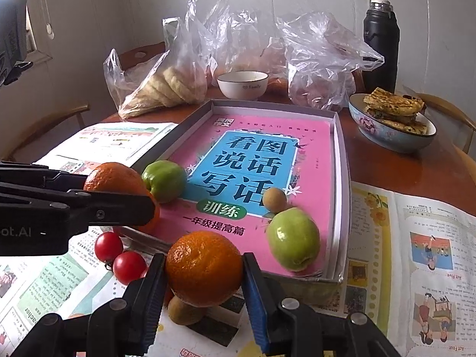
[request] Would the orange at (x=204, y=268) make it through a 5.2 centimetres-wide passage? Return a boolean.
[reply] True
